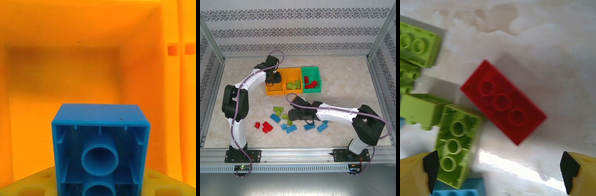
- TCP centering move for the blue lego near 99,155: Right by 0.0 inches, up by 0.9 inches.
